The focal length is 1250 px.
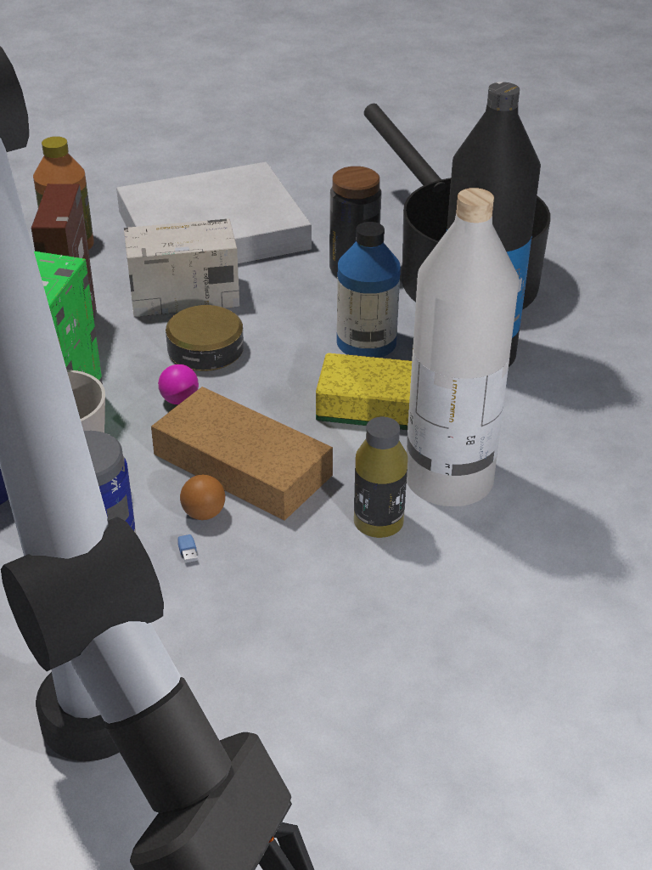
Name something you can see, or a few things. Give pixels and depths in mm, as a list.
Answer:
- sponge (363,389): 1279 mm

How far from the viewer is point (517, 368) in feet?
4.505

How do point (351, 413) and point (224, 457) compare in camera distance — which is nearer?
point (224, 457)

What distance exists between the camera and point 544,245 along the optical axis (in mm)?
1435

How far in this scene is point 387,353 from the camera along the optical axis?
138.9 centimetres

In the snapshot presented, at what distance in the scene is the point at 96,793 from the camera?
0.954 metres

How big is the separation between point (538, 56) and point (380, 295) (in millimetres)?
873

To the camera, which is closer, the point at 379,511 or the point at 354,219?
the point at 379,511

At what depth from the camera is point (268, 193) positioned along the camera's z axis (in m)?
1.594

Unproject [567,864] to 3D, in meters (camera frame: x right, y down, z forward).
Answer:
(0.176, 0.313, 0.911)

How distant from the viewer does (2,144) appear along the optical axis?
717 mm

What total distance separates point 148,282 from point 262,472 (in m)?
0.346

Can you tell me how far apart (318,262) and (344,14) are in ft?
2.620

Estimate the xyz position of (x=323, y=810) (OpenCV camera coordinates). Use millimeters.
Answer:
(-2, 284, 944)

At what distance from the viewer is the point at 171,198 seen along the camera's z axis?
1.582 metres

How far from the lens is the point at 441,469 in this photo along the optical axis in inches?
46.26

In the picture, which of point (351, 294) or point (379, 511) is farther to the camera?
point (351, 294)

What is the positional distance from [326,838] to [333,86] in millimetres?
1303
